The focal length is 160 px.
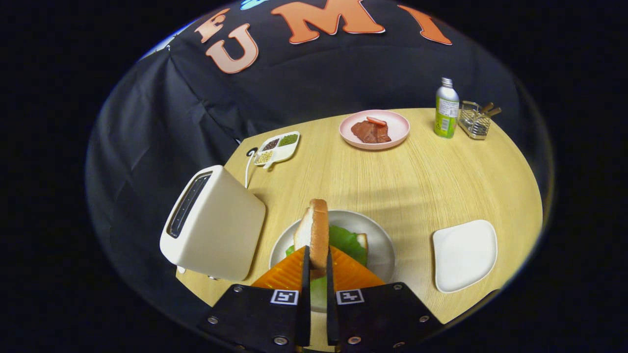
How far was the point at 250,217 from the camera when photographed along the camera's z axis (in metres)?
0.291

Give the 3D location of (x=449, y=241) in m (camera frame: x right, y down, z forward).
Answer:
(0.215, 0.110, 0.181)

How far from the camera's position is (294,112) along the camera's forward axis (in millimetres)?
723

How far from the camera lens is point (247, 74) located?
1.804 feet

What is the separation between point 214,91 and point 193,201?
0.865 m

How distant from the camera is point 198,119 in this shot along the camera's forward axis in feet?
2.212

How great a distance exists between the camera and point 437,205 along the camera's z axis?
239mm

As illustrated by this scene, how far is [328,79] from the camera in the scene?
533mm

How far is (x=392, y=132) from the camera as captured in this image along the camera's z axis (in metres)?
0.417

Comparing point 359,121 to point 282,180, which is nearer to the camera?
point 282,180

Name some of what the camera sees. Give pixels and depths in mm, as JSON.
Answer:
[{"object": "grey plate", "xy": [382, 247], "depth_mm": 213}, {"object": "wooden table", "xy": [426, 176], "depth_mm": 290}, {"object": "small divided dish", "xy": [277, 146], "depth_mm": 522}]

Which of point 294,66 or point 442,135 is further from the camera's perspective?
point 294,66

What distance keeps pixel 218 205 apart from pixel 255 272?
6.56 inches

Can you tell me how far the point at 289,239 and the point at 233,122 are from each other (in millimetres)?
928

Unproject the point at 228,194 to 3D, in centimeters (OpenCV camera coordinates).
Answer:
(-15.5, 2.3, 24.7)

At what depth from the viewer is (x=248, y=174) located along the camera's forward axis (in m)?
0.492

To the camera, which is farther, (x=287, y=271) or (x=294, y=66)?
(x=294, y=66)

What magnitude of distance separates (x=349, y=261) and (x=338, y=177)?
27.5 centimetres
